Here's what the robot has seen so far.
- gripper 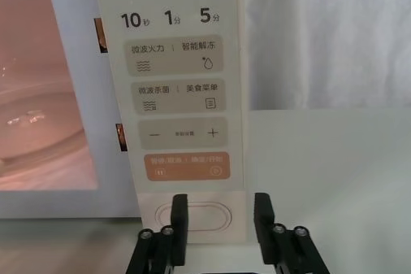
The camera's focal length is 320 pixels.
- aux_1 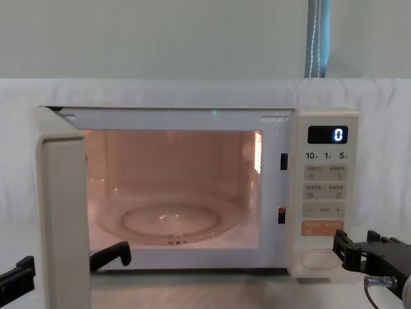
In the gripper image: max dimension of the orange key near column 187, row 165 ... 58 mm
